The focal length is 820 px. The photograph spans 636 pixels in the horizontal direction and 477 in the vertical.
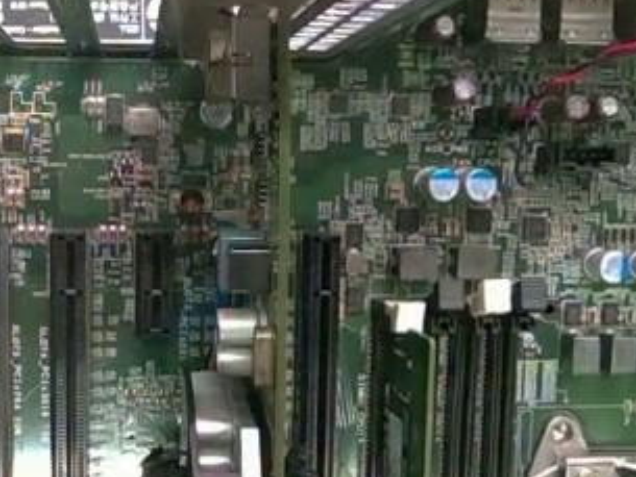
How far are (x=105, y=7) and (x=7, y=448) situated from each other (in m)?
0.11

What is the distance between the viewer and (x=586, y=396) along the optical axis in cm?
23.0

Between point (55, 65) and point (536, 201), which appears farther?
point (536, 201)

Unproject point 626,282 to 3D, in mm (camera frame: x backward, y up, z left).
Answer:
(-230, -11, -79)

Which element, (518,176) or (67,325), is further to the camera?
(518,176)

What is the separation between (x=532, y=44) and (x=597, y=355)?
0.08 meters

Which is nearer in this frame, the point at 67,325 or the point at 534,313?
the point at 67,325

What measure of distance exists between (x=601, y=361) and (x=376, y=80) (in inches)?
3.68

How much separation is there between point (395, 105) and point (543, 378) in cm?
8.1

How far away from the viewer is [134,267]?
20.1 centimetres

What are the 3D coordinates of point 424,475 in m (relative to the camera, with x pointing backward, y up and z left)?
(-0.193, -0.054, -0.023)

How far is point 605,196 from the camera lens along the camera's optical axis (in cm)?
22.7

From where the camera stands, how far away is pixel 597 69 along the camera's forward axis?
0.22 metres

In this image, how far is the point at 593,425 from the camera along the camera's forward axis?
23.1cm

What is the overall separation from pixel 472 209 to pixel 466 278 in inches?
0.70

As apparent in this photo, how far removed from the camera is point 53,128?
0.636 feet

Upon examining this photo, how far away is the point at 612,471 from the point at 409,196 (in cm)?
9.1

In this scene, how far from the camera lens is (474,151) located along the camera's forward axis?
0.715 ft

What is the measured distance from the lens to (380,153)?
213 mm

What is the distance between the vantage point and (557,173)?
223 mm

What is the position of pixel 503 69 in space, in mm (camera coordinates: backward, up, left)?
(-217, 43, -46)
